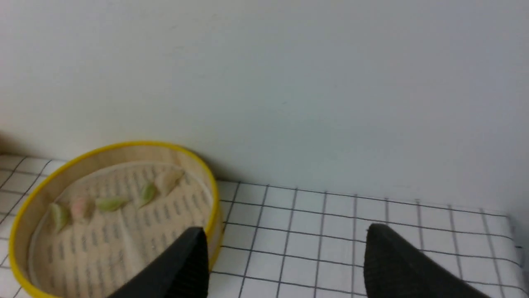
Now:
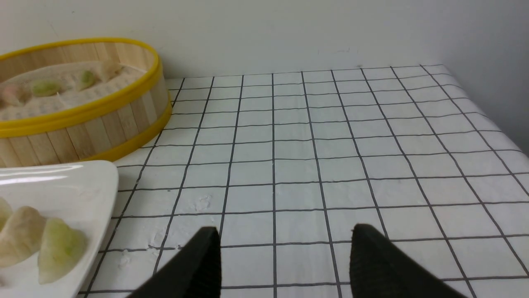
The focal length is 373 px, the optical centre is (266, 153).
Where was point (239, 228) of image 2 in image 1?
out of view
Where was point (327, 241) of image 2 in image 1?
out of view
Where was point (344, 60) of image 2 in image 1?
[402, 193]
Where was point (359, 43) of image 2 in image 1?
[420, 184]
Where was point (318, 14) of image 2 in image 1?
[382, 156]
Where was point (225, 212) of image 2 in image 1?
out of view
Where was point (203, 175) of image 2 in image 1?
out of view
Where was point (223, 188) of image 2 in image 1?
out of view
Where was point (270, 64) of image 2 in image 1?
[325, 184]
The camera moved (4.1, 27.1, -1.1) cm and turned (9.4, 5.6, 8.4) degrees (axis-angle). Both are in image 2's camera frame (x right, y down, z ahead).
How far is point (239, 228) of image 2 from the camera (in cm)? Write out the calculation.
In image 1: out of view, so can't triangulate
Estimated depth ≈ 31.6 cm
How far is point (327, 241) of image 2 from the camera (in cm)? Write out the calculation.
In image 1: out of view, so can't triangulate
Estimated depth ≈ 30.2 cm
